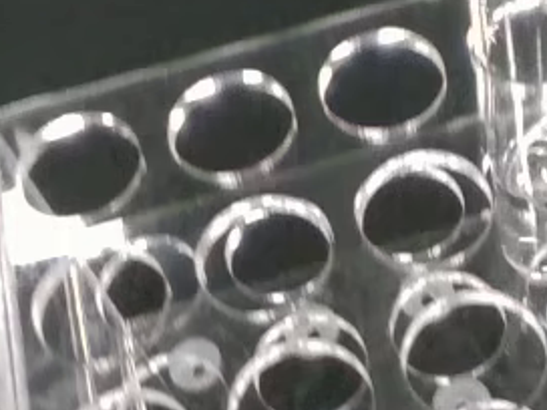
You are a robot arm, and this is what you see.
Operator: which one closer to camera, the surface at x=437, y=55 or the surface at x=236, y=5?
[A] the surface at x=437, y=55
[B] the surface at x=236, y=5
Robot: A
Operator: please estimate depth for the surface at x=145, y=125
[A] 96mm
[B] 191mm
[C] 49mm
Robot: B
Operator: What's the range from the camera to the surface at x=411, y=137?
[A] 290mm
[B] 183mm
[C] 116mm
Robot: B
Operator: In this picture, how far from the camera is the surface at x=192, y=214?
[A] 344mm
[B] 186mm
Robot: B
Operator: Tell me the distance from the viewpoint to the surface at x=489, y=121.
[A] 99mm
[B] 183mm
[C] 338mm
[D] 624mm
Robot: B
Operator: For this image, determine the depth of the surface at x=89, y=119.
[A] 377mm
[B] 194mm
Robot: B
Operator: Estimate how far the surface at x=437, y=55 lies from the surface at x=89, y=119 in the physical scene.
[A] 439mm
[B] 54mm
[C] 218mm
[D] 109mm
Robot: B
